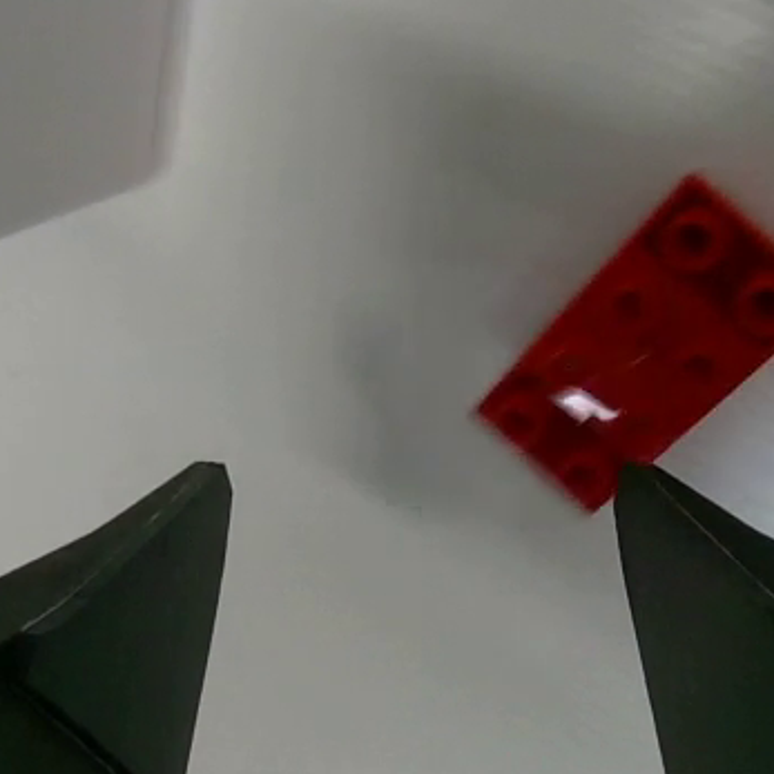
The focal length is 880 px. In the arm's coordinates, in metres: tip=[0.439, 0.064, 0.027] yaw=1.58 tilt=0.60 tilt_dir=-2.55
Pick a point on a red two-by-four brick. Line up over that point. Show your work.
Red two-by-four brick: pixel (701, 300)
Going straight down, the gripper lands at: (474, 414)
Error right in the picture: about 0.041 m
Error up in the picture: about 0.029 m
Picture right, in the arm's axes = (cos(yaw), sin(yaw)) = (cos(1.58), sin(1.58)) = (-0.009, 1.000)
Picture up, in the arm's axes = (-sin(yaw), cos(yaw)) = (-1.000, -0.009)
Move = error right * picture right + error up * picture up = 0.041 * (-0.009, 1.000) + 0.029 * (-1.000, -0.009) = (-0.029, 0.041) m
Target = tip + move = (0.439, 0.064) + (-0.029, 0.041) = (0.410, 0.105) m
Length of the move = sqrt((-0.029)^2 + 0.041^2) = 0.050 m
Lined up to begin with (within 0.02 m)? 0.050 >= 0.02, so no
